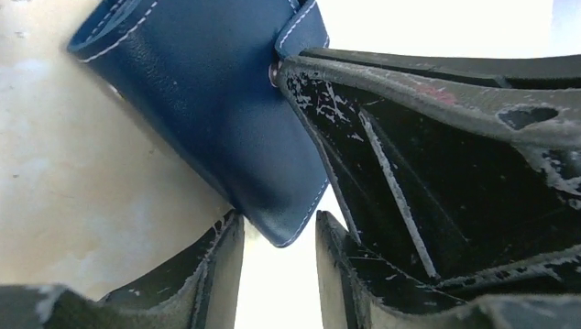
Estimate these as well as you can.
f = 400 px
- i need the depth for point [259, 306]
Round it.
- 17 centimeters
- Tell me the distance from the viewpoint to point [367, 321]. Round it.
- 7 centimeters
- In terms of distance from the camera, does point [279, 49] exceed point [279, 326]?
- No
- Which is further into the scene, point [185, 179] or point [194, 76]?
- Point [185, 179]
